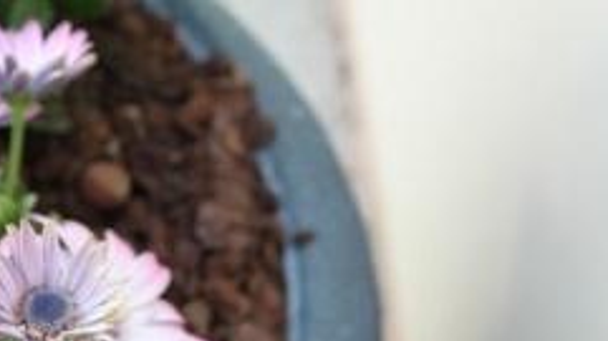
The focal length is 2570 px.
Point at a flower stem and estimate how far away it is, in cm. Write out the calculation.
Location: (16, 142)
Opposite edges: (11, 190), (21, 97)
Apparent size = sqrt((21 - 11)^2 + (190 - 97)^2) = 94 px
Actual size ≈ 2.4 cm
Distance = focal length * actual size / apparent size = 2570 * 2.4 / 94 = 65.6 cm
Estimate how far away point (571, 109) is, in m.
0.737
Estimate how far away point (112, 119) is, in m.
0.759
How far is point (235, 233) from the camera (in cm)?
73.6
